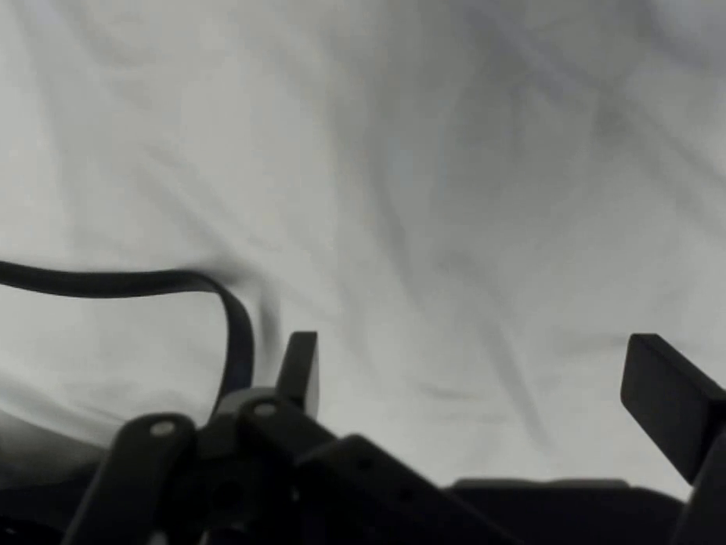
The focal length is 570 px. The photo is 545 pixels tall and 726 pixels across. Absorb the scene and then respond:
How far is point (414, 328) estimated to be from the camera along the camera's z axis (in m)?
0.300

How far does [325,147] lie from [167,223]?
3.53 inches

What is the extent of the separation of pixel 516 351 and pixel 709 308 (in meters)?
0.095

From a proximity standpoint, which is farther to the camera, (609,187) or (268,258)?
(268,258)

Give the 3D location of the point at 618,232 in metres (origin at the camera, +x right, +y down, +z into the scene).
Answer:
(0.121, -0.019, 0.271)

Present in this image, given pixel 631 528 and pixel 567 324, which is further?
pixel 567 324

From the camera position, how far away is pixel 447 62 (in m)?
0.247

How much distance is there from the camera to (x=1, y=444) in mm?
352

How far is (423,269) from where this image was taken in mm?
286

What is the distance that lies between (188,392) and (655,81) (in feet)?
0.922

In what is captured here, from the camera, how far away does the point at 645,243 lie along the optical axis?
0.272m

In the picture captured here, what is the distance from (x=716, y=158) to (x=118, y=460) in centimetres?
26.5

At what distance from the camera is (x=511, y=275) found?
0.932ft

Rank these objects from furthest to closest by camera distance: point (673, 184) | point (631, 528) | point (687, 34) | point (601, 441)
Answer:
point (601, 441), point (673, 184), point (687, 34), point (631, 528)

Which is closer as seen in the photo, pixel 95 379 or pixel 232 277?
pixel 232 277

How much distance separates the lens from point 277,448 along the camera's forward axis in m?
0.103

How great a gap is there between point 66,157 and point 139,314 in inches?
3.45

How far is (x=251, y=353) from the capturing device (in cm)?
26.9

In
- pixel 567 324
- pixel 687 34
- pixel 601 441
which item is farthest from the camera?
pixel 601 441

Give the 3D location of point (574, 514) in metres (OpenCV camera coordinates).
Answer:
(0.033, 0.038, 0.089)

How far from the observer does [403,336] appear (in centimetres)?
30.2

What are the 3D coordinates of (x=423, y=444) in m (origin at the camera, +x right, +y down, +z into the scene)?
(0.034, 0.098, 0.328)

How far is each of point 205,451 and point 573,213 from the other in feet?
0.702
